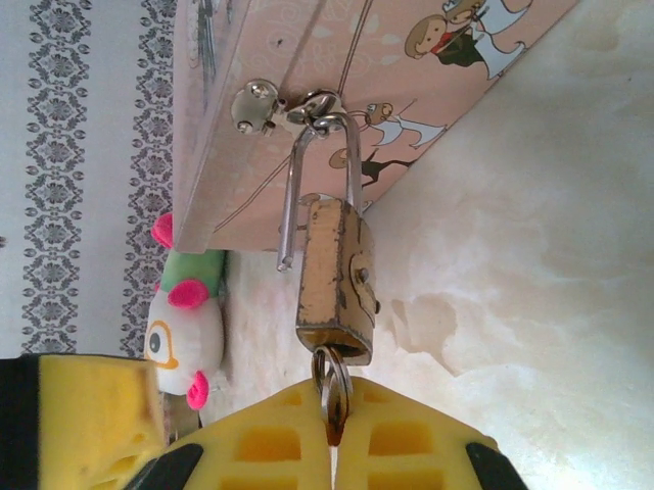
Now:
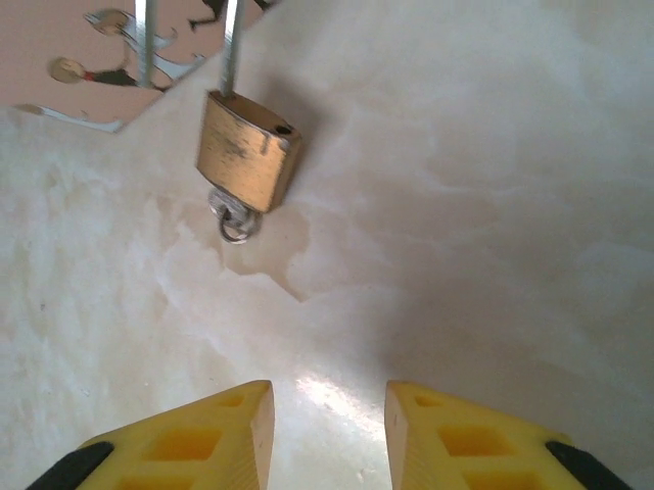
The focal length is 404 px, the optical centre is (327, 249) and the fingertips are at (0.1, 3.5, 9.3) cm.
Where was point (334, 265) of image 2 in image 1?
[477, 347]
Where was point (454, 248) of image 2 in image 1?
[574, 332]
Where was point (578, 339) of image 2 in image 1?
out of view
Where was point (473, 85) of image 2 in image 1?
[570, 191]
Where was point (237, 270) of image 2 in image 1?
[407, 348]
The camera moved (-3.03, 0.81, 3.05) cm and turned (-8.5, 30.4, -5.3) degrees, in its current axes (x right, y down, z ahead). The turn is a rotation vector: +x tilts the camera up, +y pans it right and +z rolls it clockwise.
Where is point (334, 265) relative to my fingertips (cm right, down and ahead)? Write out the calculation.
Match in image 1: (477, 347)
Lens distortion: small
Without the rotation = (477, 347) rotated by (8.5, -30.4, 5.3) degrees = (248, 284)
Shift in x = 248 - 334 = -86 px
Pixels from centre = 248 - 327 = -79 px
Depth = (focal length · move right - pixels from centre · move ahead) / shift = (404 · (-3.03) - (-79) · 3.05) / (-86) = (-1224.12 - (-240.95)) / (-86) = -983.17 / (-86) = 11.4 cm
Right of the camera = (x - centre x) · depth / focal length = (334 - 327) · 11.4 / 404 = 0.2 cm
Down from the camera = (y - centre y) · depth / focal length = (265 - 249) · 11.4 / 404 = 0.5 cm
Offset = (right, down, depth) - fingertips = (0.2, 0.5, 11.4) - (0.1, 3.5, 9.3) = (0.1, -3.0, 2.1) cm
Would the fingertips close on that exact spot? no
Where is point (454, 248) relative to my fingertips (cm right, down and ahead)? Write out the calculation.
Match in image 1: (574, 332)
Lens distortion: small
Without the rotation = (574, 332) rotated by (8.5, -30.4, 5.3) degrees = (328, 272)
Shift in x = 328 - 454 = -126 px
Pixels from centre = 328 - 327 = 1 px
Depth = (focal length · move right - pixels from centre · move ahead) / shift = (404 · (-3.03) - 1 · 3.05) / (-126) = (-1224.12 - 3.05) / (-126) = -1227.17 / (-126) = 9.7 cm
Right of the camera = (x - centre x) · depth / focal length = (454 - 327) · 9.7 / 404 = 3.0 cm
Down from the camera = (y - centre y) · depth / focal length = (248 - 249) · 9.7 / 404 = 0.0 cm
Offset = (right, down, depth) - fingertips = (3.0, 0.0, 9.7) - (0.1, 3.5, 9.3) = (2.9, -3.5, 0.4) cm
Would the fingertips close on that exact spot? no
